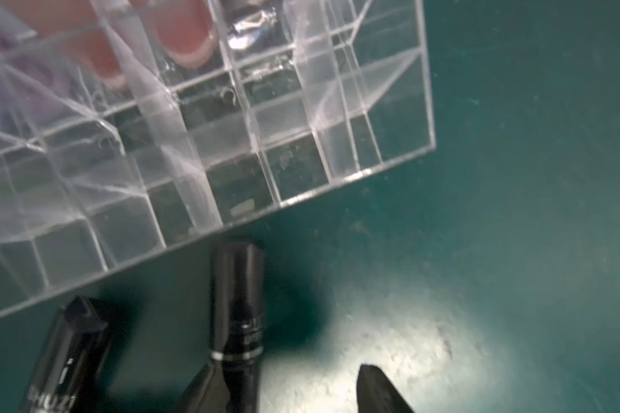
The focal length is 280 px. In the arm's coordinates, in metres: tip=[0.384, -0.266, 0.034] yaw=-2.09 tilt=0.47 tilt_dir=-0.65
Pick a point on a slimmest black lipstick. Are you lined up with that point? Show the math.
Slimmest black lipstick: at (60, 391)
Spot straight below the gripper: (288, 353)
Gap right in the image ~ -0.078 m
Gap up in the image ~ -0.003 m
Image right, in the arm's axes = (cos(yaw), sin(yaw)) = (cos(-2.09), sin(-2.09)) = (-0.496, -0.868)
Image up, in the arm's axes = (-sin(yaw), cos(yaw)) = (0.868, -0.496)
Move = gap right * image right + gap up * image up = -0.078 * (-0.496, -0.868) + (-0.003) * (0.868, -0.496) = (0.036, 0.069) m
New position = tip + move = (0.384, -0.266) + (0.036, 0.069) = (0.420, -0.197) m
Distance to move = sqrt(0.036**2 + 0.069**2) = 0.078 m
Lined up (within 0.02 m)? 0.078 >= 0.02, so no
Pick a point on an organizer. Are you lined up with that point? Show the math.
Organizer: at (27, 215)
Spot straight below the gripper: (288, 353)
Gap right in the image ~ -0.100 m
Gap up in the image ~ 0.052 m
Image right, in the arm's axes = (cos(yaw), sin(yaw)) = (cos(-2.09), sin(-2.09)) = (-0.496, -0.868)
Image up, in the arm's axes = (-sin(yaw), cos(yaw)) = (0.868, -0.496)
Move = gap right * image right + gap up * image up = -0.100 * (-0.496, -0.868) + 0.052 * (0.868, -0.496) = (0.095, 0.061) m
New position = tip + move = (0.384, -0.266) + (0.095, 0.061) = (0.479, -0.205) m
Distance to move = sqrt(0.095**2 + 0.061**2) = 0.113 m
Lined up (within 0.02 m)? 0.113 >= 0.02, so no
